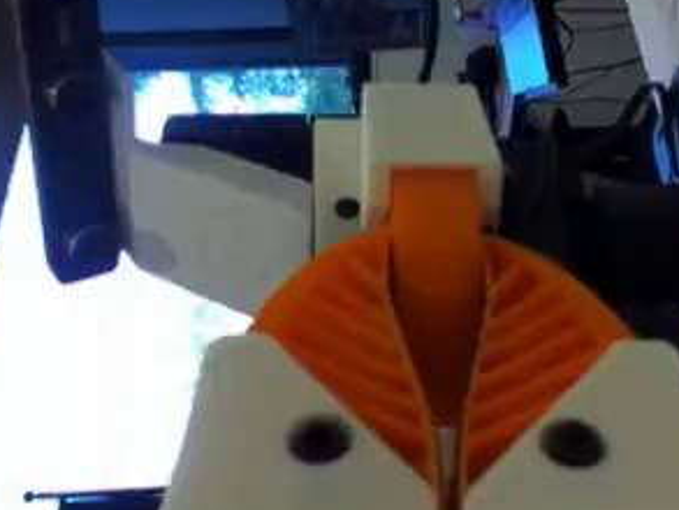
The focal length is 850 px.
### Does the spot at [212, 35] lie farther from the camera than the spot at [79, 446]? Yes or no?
Yes

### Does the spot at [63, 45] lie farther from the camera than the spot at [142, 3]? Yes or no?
No

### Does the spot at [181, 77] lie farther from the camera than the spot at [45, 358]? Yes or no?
Yes

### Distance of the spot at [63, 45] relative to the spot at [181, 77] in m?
3.02 m

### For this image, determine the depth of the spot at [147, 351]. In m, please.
2.45 m

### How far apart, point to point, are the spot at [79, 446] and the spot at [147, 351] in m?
0.30 m

